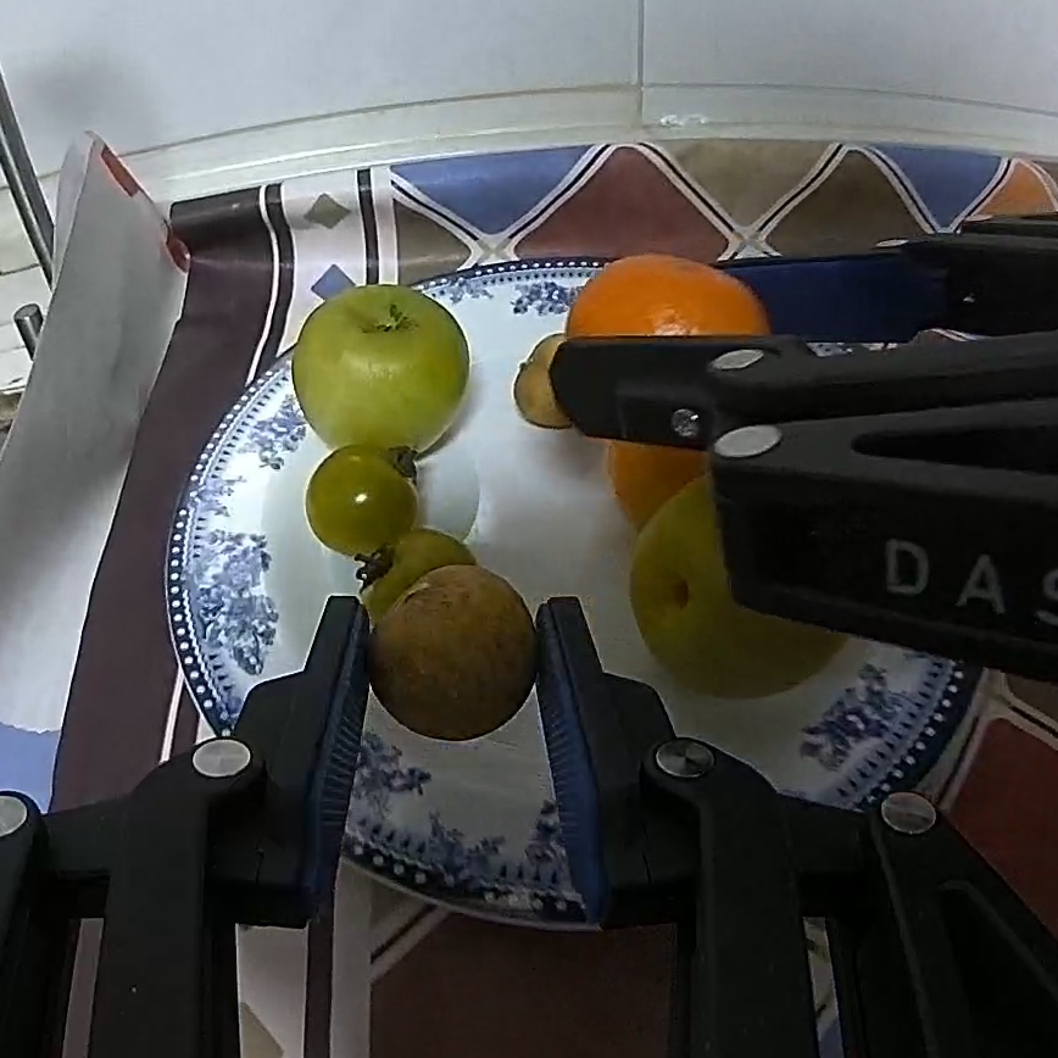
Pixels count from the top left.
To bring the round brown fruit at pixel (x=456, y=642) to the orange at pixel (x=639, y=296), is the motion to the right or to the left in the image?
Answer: Right.
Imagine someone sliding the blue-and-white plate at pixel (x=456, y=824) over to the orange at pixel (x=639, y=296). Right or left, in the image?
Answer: Right.
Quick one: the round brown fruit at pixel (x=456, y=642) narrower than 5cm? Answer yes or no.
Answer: Yes.
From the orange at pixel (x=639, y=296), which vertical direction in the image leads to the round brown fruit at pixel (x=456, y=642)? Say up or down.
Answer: Down.
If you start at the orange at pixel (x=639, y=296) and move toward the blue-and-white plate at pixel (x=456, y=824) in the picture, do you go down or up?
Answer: Down.
